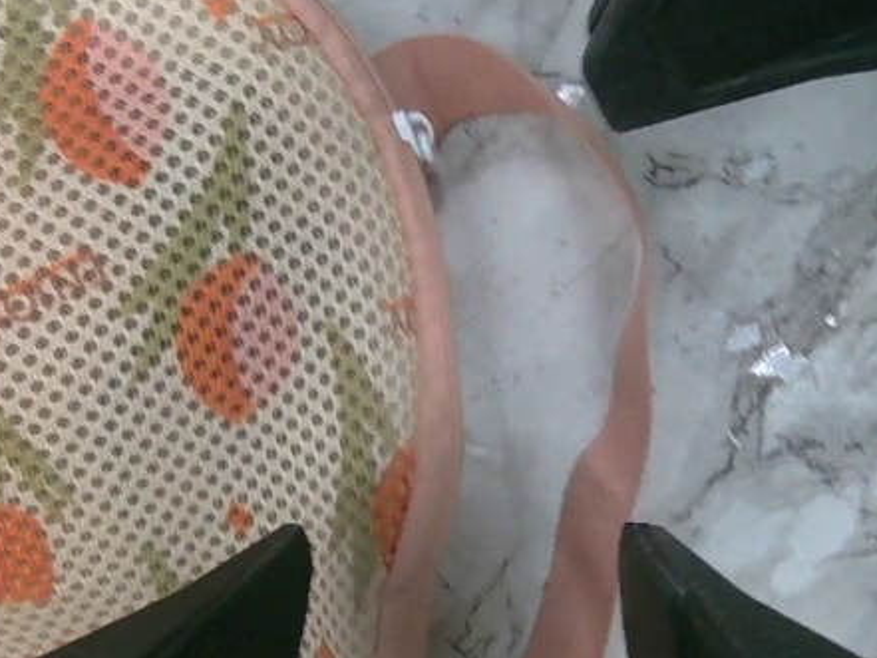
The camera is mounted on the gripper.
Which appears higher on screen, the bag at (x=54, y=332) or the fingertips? The bag at (x=54, y=332) is higher in the camera image.
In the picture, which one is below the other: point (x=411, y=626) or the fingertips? Point (x=411, y=626) appears below the fingertips in the picture.
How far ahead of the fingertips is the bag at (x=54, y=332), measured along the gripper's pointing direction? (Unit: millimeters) Roughly 29 mm ahead of the tips.
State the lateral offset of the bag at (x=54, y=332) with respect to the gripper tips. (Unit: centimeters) Roughly 7.1 cm left.
